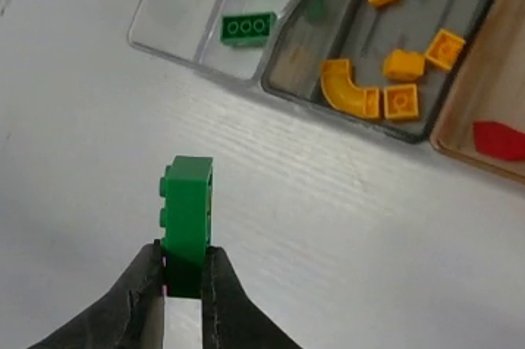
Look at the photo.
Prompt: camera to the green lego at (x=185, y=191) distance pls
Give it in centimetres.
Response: 13.1

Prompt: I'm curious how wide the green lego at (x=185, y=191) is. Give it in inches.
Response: 0.4

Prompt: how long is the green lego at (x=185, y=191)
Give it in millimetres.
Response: 34

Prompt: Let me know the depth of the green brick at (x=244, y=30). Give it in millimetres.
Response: 332

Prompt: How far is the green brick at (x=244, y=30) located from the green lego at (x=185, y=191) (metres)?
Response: 0.223

